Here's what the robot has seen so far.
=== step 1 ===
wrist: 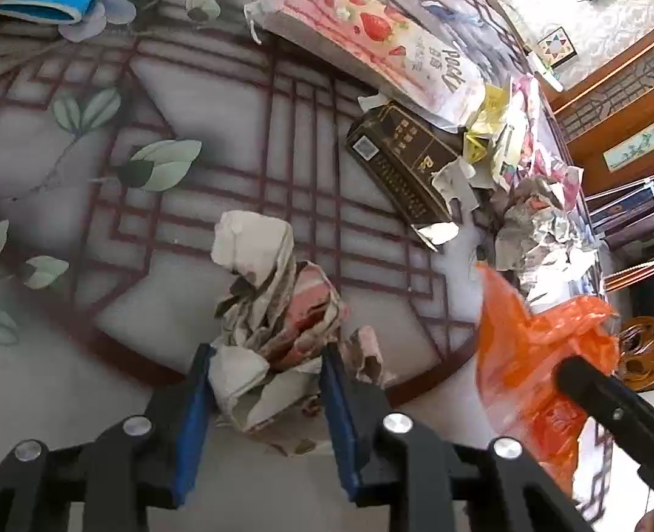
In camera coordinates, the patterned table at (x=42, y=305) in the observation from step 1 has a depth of 114 mm.
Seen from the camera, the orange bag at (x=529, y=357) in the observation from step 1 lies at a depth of 140 mm.
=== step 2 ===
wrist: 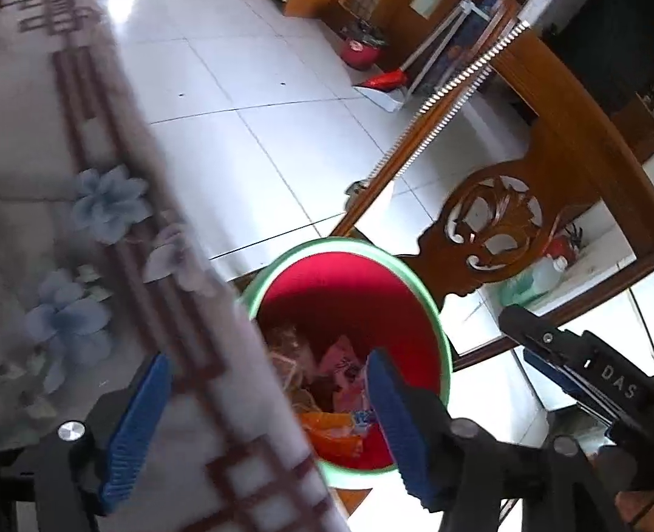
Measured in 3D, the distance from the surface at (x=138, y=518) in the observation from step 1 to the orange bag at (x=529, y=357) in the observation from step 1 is 150 mm.
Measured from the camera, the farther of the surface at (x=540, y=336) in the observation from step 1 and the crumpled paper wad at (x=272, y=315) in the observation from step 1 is the surface at (x=540, y=336) in the observation from step 1.
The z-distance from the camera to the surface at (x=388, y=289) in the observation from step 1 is 200 mm.
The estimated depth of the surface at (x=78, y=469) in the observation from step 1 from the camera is 59 mm.
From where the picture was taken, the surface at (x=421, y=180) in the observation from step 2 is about 1719 mm away.
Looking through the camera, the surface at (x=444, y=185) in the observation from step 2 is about 1794 mm away.
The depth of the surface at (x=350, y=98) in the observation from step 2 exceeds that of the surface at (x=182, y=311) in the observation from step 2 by 1566 mm.
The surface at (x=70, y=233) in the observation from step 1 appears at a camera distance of 127 mm.
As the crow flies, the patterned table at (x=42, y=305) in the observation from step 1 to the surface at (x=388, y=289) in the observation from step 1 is 167 mm.
